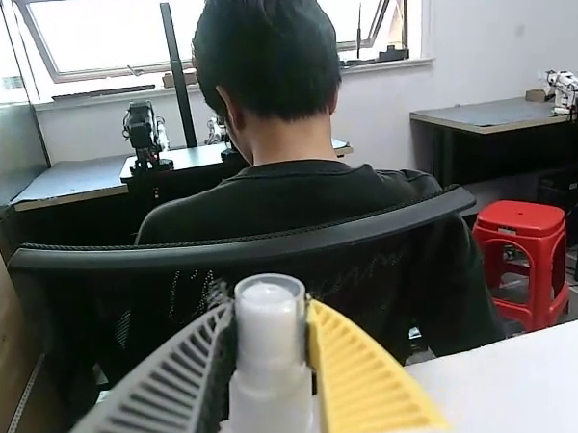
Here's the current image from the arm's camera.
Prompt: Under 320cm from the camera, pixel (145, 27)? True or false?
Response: true

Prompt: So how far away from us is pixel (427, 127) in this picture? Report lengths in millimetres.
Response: 2211mm

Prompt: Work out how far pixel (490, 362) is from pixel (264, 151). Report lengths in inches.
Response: 13.9in

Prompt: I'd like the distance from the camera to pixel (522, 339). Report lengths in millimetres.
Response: 486mm

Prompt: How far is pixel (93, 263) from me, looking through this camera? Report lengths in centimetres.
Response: 38.7cm

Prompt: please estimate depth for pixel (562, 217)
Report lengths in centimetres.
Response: 145.4cm

